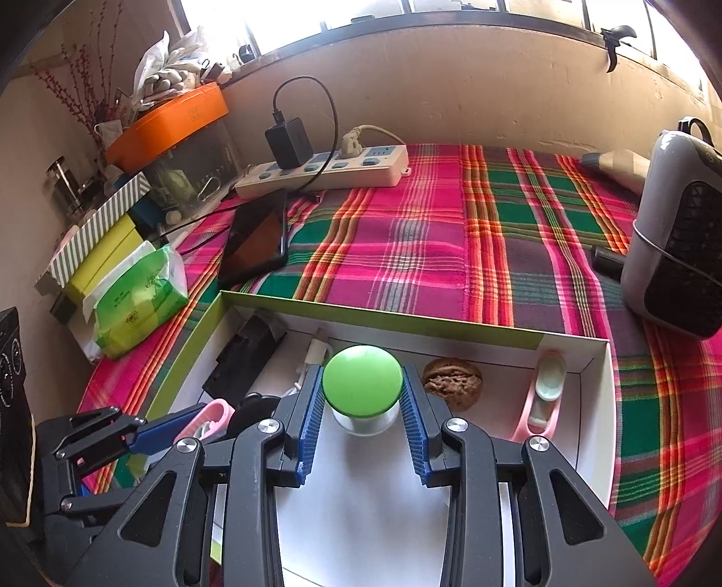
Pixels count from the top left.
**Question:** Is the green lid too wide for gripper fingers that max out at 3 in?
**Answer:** no

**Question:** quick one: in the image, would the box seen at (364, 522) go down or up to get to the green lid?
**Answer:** up

